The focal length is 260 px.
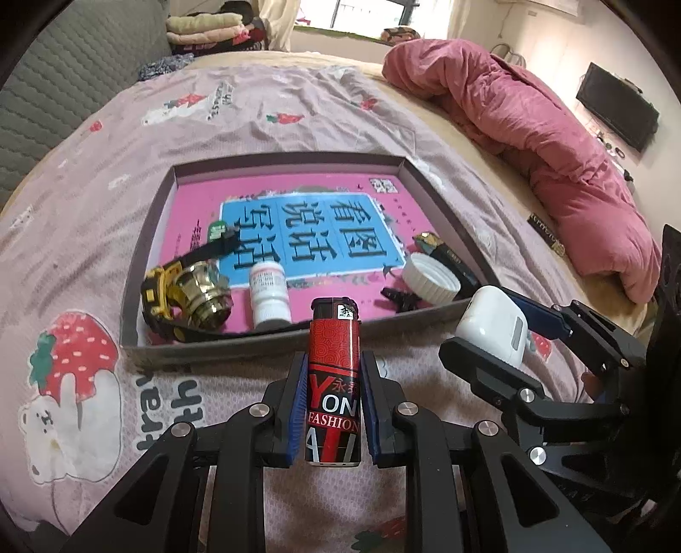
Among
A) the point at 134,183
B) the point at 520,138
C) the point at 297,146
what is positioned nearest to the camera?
the point at 134,183

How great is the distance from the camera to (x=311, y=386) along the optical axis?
10.9cm

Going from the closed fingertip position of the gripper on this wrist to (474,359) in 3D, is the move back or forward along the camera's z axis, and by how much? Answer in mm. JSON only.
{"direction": "back", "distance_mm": 25}

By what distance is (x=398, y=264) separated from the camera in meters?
0.242

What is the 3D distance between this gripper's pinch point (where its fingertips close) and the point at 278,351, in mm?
55

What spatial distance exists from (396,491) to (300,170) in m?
0.343

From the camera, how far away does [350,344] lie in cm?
11.8

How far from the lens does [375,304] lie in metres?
0.211

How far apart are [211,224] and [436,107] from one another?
931mm

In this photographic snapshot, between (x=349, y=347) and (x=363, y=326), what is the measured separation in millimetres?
54

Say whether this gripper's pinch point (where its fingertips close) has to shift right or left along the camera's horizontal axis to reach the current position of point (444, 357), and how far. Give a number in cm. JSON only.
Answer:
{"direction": "right", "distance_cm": 5.4}

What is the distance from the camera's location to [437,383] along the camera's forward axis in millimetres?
193

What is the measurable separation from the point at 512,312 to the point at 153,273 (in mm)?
227

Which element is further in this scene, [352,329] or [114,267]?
[114,267]

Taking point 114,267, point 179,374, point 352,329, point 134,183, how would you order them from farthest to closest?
1. point 134,183
2. point 114,267
3. point 179,374
4. point 352,329

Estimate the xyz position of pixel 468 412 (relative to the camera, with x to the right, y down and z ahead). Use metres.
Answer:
(0.108, 0.099, 0.179)

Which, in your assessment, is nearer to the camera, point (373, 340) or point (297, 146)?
point (373, 340)

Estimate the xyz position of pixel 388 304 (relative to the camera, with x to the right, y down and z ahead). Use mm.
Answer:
(43, 10, 213)

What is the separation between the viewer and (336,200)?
0.281m

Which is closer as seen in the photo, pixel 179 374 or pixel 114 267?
pixel 179 374

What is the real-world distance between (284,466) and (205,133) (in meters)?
0.460

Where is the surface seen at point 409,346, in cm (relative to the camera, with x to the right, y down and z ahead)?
(6.0, 4.5, 20.8)

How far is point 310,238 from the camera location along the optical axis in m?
0.240

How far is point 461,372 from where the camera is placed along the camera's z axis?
0.113m

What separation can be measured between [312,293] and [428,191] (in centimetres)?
20.0

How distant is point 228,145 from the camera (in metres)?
0.332

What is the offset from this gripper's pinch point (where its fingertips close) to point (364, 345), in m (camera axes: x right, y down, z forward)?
(0.022, 0.007, 0.070)
